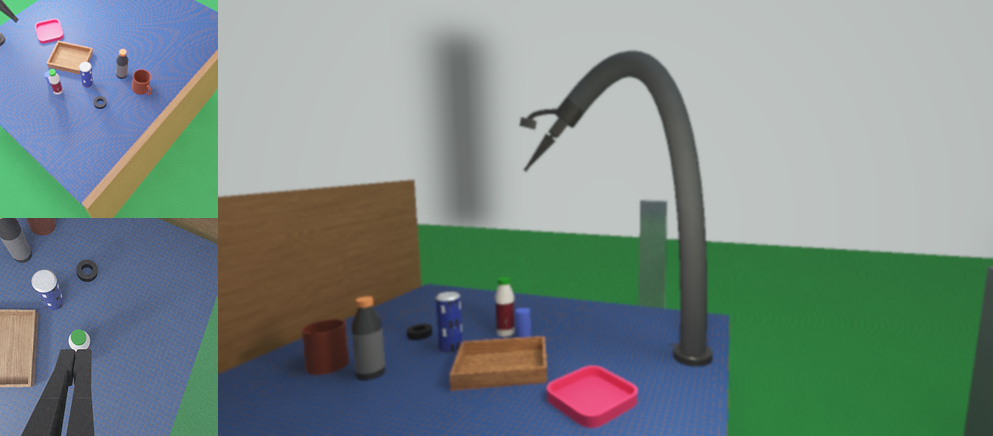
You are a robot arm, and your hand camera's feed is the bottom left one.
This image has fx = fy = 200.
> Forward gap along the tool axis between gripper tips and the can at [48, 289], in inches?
12.7 in
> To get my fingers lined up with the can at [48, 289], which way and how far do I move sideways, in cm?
left: 9.0 cm
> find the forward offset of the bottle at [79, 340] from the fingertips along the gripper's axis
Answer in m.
0.248 m
